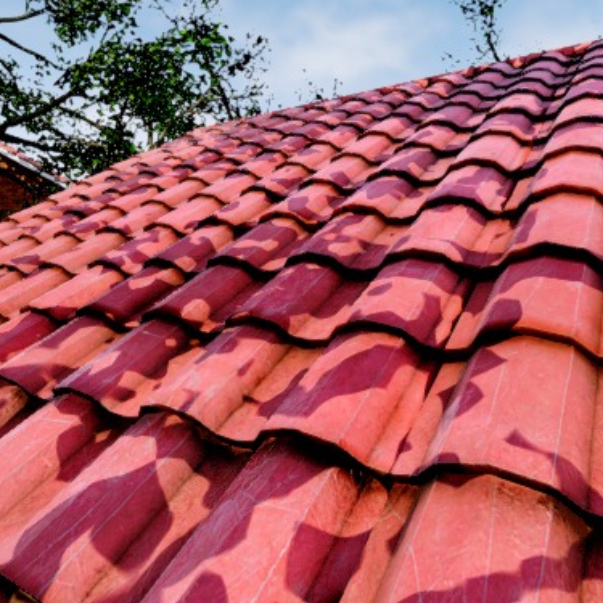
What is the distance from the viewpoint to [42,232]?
4426mm

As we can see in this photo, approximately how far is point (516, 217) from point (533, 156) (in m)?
0.73

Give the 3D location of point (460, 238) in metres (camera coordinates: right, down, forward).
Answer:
(0.66, -0.27, 2.10)

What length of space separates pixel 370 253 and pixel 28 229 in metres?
3.84

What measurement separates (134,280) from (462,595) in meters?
2.24

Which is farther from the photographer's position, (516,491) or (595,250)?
(595,250)

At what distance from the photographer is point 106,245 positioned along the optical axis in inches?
144

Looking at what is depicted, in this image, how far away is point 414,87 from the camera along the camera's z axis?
5616mm

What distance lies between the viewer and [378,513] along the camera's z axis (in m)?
1.24

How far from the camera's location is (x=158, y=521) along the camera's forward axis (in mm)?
1407

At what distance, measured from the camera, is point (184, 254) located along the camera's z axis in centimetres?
288

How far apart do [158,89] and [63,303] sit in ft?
31.4

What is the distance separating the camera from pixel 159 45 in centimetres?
939

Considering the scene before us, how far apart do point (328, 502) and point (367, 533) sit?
108 millimetres

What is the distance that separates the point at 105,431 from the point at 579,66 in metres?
4.31

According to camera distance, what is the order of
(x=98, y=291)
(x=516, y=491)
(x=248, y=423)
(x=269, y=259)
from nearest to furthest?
(x=516, y=491)
(x=248, y=423)
(x=269, y=259)
(x=98, y=291)

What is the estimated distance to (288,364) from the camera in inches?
72.4

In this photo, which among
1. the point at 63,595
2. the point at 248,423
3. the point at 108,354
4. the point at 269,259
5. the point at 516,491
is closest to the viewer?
the point at 516,491

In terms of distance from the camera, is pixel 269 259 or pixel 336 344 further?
pixel 269 259

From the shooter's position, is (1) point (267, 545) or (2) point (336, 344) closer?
(1) point (267, 545)

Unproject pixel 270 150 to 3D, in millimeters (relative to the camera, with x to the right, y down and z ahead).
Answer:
(-268, -1352, 4483)

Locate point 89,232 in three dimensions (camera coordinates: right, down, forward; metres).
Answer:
(-1.69, -0.57, 4.13)

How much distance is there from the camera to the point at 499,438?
1142 mm
